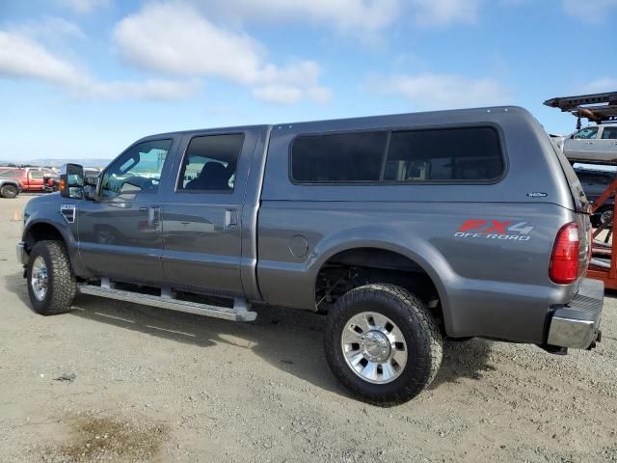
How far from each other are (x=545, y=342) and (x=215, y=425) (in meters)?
2.08

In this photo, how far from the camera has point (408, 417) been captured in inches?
124

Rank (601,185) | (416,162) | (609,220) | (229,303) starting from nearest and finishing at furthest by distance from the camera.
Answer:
(416,162) → (229,303) → (609,220) → (601,185)

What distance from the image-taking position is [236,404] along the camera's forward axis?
3266 millimetres

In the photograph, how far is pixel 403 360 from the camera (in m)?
3.22

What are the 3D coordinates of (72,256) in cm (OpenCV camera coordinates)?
(-248, 26, 504)

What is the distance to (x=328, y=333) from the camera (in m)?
3.47

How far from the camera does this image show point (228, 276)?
13.0 ft

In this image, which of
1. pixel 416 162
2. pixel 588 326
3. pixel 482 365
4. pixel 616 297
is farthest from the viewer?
pixel 616 297

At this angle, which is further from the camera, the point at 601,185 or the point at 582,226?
the point at 601,185

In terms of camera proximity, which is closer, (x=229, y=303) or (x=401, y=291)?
(x=401, y=291)

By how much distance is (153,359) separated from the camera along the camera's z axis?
159 inches

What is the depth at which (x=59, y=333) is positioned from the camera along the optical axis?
4.65m

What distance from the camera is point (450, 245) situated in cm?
304

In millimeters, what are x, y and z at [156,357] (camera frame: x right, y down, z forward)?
(-1292, 1070, 4070)

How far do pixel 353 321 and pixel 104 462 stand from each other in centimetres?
174

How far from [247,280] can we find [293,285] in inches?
16.7

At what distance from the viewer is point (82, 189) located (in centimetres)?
495

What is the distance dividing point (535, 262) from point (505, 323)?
1.41 feet

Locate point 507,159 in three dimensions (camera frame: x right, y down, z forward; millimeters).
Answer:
(1233, -445, 2963)

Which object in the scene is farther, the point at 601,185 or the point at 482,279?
the point at 601,185

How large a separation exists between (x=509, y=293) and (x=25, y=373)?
11.7 ft

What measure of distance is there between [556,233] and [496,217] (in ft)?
1.13
